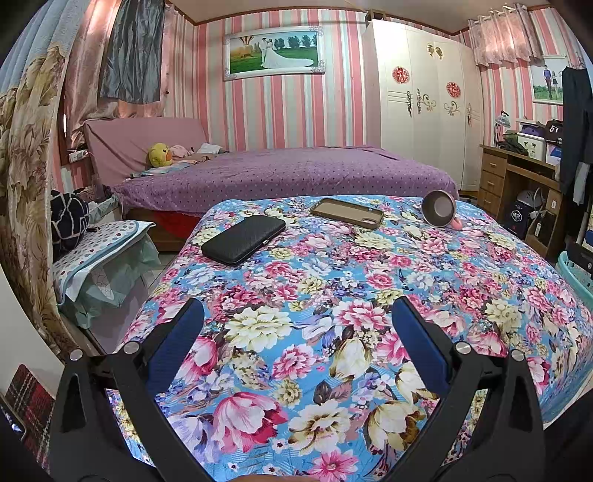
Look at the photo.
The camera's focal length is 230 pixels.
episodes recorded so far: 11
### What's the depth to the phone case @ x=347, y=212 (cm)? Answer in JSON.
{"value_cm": 47.7}

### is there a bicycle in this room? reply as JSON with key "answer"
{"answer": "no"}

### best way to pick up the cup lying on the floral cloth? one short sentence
Grip it gently around the body and turn it upright slowly in case there's anything inside.

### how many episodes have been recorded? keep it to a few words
11 episodes

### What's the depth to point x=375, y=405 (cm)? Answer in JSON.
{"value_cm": 13.7}

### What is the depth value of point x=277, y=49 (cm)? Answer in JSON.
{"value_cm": 225.1}

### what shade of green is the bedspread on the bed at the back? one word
Purple

